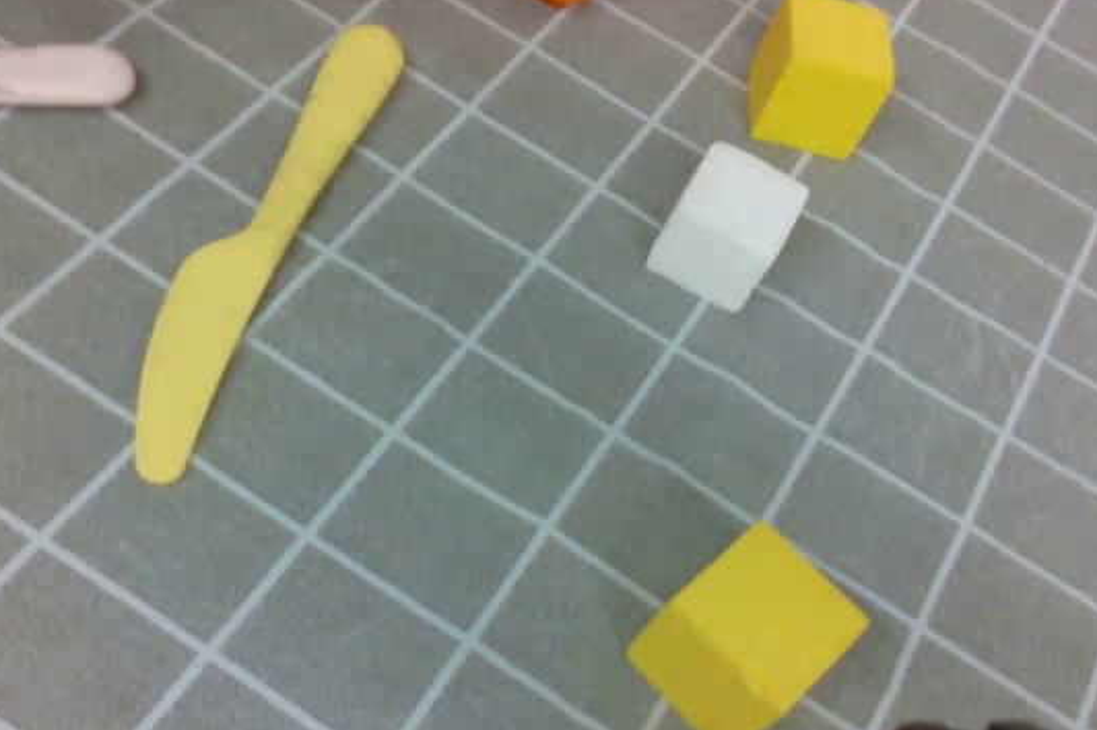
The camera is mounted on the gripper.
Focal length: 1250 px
Query: teleop here, will the yellow cube seen at (747, 638) fit between the pads at 0.96 inches open?
Result: no
Query: In this picture, how far from the camera is the yellow knife seen at (264, 246), in inches?
Result: 13.6
Query: What's the camera's distance to the yellow cube seen at (747, 638), in inches?
Result: 11.0
